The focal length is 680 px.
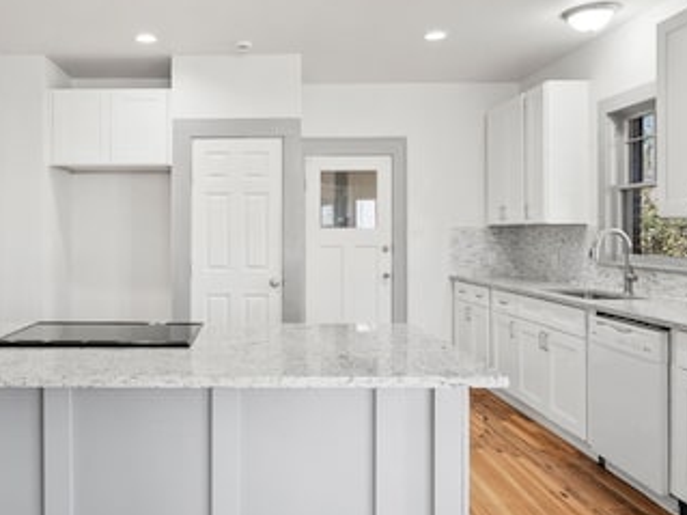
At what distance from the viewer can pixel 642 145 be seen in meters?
4.50

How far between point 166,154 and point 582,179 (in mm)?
2861

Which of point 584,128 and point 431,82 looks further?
point 431,82

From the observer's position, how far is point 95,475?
2.09 meters

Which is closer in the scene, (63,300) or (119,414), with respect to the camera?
(119,414)

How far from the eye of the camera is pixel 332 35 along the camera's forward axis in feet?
14.1

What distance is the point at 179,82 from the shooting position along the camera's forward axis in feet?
15.1

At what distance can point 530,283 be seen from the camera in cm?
526

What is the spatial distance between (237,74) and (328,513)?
10.8 feet

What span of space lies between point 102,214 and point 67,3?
80.6 inches

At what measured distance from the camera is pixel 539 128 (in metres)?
4.88

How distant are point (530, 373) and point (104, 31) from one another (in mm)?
3451

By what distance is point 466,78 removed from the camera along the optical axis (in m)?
5.73

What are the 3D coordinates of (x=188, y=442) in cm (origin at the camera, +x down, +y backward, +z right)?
(58, -212, -49)

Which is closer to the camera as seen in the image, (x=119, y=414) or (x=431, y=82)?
(x=119, y=414)

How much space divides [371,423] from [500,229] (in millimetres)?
4092

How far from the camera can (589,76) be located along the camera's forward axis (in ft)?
15.8

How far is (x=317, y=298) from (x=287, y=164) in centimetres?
147

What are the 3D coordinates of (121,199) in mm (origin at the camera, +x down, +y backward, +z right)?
(-464, -5190, -1764)

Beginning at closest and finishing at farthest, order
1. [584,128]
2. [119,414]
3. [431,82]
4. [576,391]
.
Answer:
[119,414] < [576,391] < [584,128] < [431,82]

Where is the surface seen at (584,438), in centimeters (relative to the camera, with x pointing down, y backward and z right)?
(97, -394, 127)

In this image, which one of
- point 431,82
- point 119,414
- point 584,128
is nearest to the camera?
point 119,414

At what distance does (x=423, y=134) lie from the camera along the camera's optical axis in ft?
19.2
